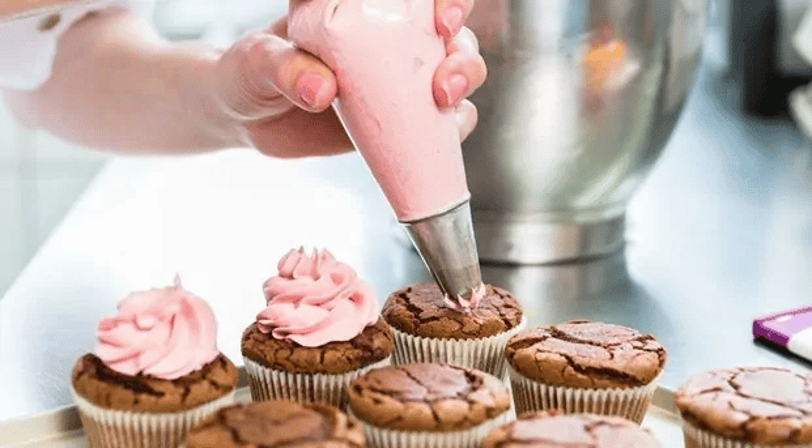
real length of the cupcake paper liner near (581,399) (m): 0.06
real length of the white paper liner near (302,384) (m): 0.06
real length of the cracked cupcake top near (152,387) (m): 0.07
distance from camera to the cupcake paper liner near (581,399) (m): 0.86
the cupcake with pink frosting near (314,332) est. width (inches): 3
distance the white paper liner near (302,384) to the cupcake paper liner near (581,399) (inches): 5
